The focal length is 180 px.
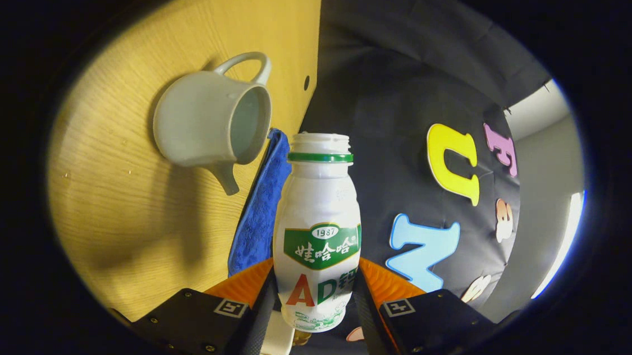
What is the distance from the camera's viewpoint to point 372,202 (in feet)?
1.623

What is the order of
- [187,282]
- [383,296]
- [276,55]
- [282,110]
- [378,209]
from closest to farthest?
[383,296], [187,282], [276,55], [282,110], [378,209]

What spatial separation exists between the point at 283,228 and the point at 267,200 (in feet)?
0.812

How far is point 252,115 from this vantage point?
0.126 m

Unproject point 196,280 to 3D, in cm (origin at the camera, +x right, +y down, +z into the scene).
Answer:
(-15.7, 15.2, 15.8)

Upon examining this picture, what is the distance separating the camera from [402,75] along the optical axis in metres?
0.528

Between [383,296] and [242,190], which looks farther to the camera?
[242,190]

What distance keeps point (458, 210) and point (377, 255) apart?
0.355 meters

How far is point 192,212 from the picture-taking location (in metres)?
0.161

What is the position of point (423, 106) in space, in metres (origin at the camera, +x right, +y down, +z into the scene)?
(0.417, -0.317, 0.555)

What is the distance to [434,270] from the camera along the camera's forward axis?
1.426ft

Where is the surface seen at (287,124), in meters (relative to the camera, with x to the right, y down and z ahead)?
(-0.072, -0.154, 0.439)

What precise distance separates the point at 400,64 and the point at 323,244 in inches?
30.53

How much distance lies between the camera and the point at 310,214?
0.286ft

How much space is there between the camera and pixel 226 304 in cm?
5.7

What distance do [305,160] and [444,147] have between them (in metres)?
0.660

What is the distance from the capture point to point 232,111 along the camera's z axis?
0.263 ft

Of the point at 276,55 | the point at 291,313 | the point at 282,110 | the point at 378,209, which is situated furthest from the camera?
the point at 378,209

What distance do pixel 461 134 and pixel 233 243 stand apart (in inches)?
34.32

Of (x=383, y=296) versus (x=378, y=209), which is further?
(x=378, y=209)

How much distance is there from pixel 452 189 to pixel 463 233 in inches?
7.80

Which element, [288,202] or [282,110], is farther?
[282,110]

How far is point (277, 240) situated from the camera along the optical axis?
0.095m
